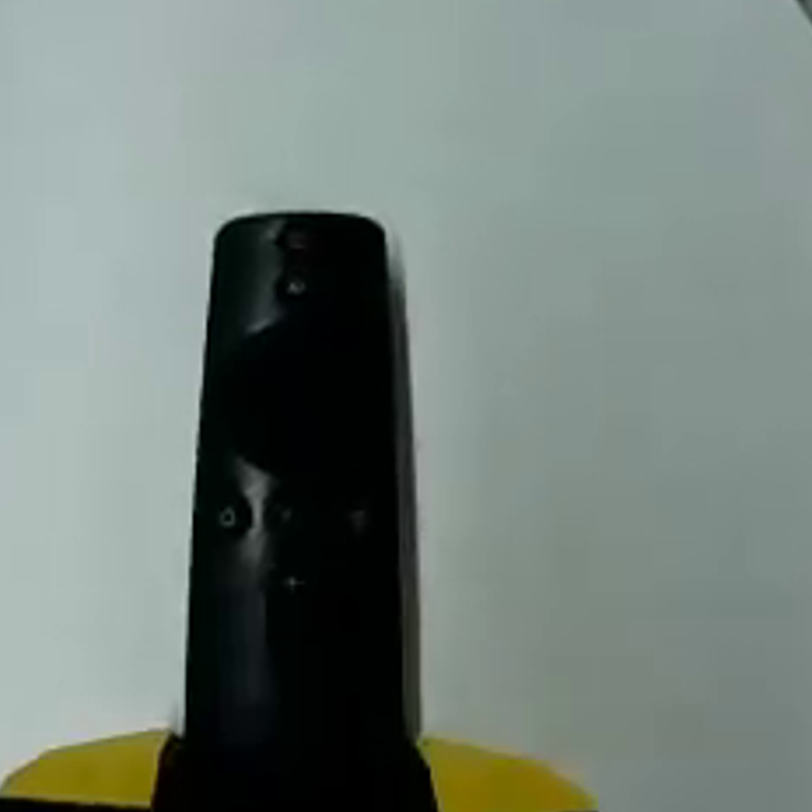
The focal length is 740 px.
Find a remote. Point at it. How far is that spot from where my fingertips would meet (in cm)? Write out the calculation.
Where the fingertips would meet: at (288, 660), depth: about 12.4 cm
Remote: at (292, 589), depth: about 11.4 cm
Forward = object depth - fingertip depth = 11.4 - 12.4 = -1.0 cm
Right of the fingertips: about 0.1 cm
Down from the fingertips: about -1.6 cm
Total distance = sqrt(forward^2 + right^2 + down^2) = sqrt((-1.0)^2 + 0.1^2 + (-1.6)^2) = 1.9 cm
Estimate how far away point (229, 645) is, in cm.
11.2
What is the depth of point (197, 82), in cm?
19.3
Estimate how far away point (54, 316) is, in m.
0.16
